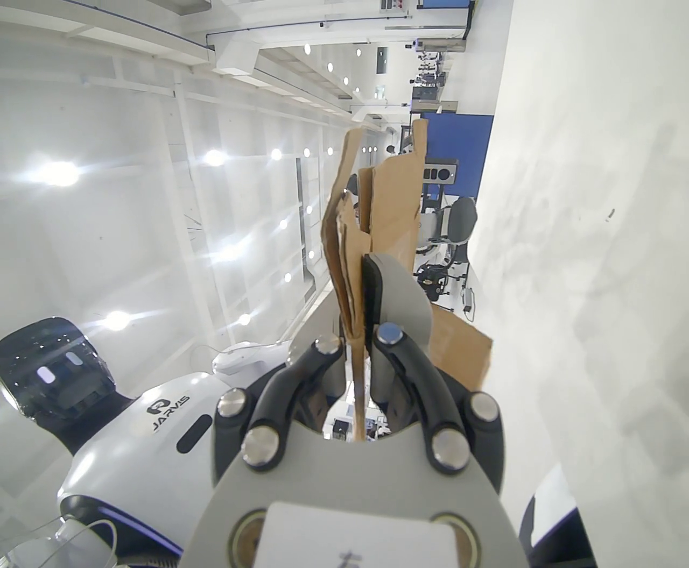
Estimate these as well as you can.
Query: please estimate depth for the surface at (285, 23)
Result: approximately 3.83 m
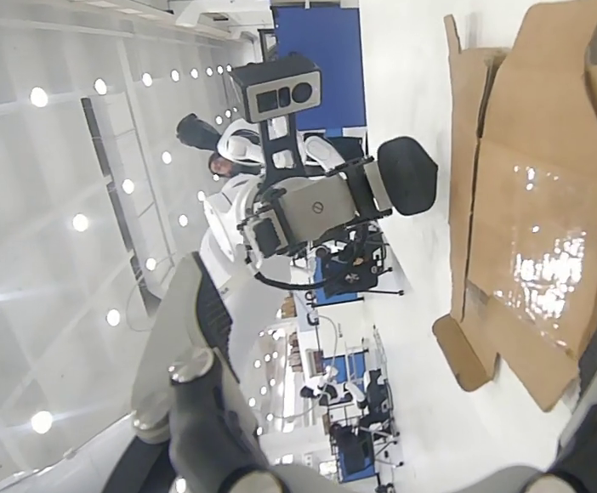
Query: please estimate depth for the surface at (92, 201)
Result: approximately 5.05 m
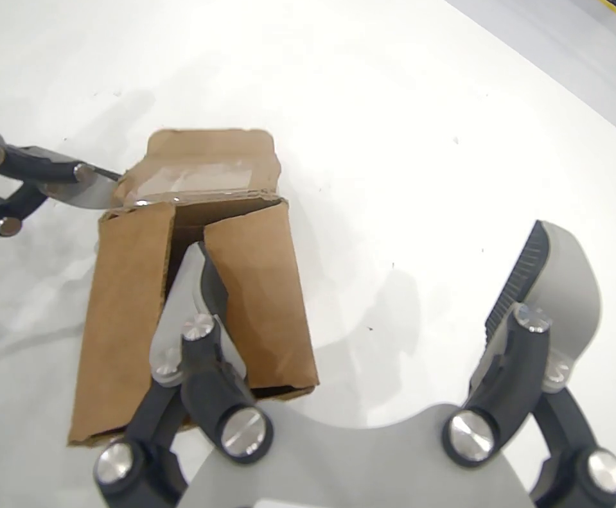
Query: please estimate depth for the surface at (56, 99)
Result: approximately 0.23 m
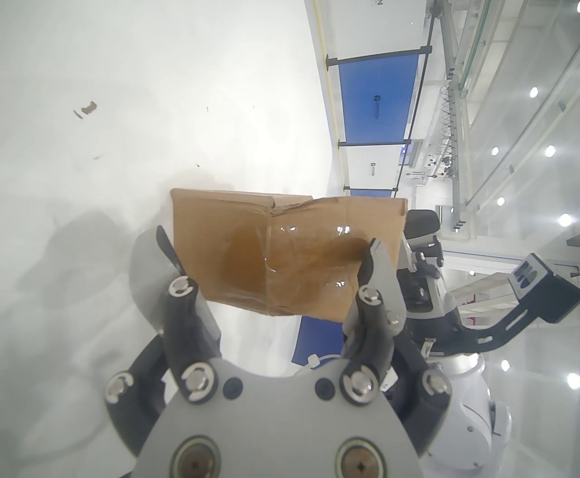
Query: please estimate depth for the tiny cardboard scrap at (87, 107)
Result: approximately 0.10 m
